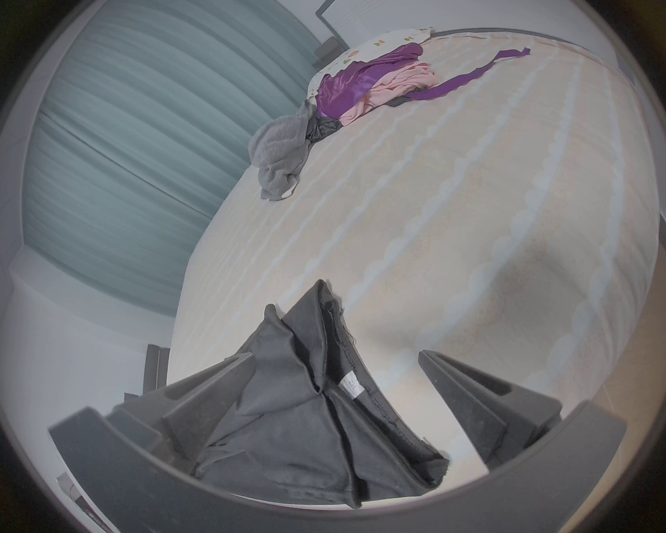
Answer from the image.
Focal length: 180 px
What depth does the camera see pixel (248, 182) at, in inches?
29.7 inches
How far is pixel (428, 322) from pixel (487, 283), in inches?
2.0 inches
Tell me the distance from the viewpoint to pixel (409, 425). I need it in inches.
3.8 inches
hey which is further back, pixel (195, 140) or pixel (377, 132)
Pixel (195, 140)
